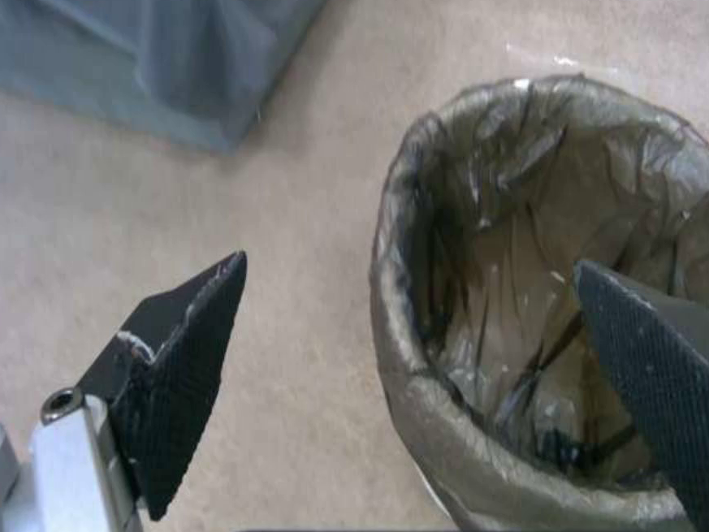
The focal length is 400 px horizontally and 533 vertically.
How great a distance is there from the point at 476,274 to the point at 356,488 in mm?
214

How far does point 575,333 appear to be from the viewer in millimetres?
422

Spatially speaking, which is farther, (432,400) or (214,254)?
(214,254)

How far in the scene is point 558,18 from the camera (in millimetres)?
807

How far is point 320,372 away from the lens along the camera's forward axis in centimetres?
48.8

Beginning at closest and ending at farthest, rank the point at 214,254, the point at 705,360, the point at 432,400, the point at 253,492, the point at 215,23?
the point at 705,360 → the point at 432,400 → the point at 253,492 → the point at 215,23 → the point at 214,254

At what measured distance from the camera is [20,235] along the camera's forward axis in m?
0.622

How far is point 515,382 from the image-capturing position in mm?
458

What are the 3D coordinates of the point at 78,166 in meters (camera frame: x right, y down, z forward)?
(-0.466, -0.126, 0.687)

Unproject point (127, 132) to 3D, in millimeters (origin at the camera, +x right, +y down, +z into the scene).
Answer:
(-402, -177, 721)

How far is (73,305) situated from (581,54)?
905 millimetres

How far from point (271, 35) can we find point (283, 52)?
0.161 meters

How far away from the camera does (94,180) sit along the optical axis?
0.671 metres

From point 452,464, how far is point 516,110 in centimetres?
21.3

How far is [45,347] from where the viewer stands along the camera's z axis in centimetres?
52.8

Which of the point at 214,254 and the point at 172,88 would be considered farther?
the point at 214,254

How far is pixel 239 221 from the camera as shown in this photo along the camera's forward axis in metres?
0.610

